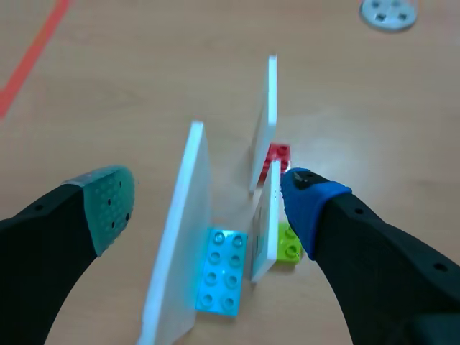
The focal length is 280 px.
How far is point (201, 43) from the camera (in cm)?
38.7
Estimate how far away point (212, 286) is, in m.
0.227
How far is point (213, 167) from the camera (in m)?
0.302
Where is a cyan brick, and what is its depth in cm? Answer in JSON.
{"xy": [223, 277], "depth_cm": 23.0}
